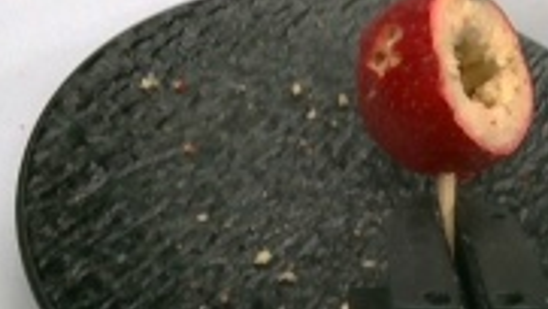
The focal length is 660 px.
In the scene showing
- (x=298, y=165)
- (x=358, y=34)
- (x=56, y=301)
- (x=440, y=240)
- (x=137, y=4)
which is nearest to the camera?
(x=440, y=240)

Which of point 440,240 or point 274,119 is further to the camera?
point 274,119

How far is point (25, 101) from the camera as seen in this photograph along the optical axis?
0.249 meters

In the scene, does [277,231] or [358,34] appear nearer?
[277,231]

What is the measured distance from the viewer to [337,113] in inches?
9.55

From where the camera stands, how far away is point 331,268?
0.632 ft

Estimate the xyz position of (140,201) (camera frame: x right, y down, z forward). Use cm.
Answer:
(-3.8, 1.4, 20.0)

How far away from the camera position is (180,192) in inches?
8.15

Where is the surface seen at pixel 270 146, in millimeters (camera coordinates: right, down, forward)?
(0, -2, 227)

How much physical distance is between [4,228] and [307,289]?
0.093 meters

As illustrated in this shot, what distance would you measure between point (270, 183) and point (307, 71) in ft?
0.191

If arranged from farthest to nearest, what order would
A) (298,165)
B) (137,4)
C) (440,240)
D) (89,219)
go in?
(137,4) → (298,165) → (89,219) → (440,240)

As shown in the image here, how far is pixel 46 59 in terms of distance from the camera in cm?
26.8

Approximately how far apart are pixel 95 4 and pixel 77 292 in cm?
16.0

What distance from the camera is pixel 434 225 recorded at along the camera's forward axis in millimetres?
94

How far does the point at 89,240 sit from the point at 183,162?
0.043 m

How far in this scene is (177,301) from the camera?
0.177 m

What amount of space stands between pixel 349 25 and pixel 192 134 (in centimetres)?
8.6

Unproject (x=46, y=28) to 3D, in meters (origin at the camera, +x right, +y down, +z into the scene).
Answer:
(-0.088, -0.049, 0.281)

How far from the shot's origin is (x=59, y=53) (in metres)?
0.270

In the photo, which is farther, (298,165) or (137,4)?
(137,4)

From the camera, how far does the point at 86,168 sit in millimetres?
203

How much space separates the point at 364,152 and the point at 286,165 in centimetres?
2.9
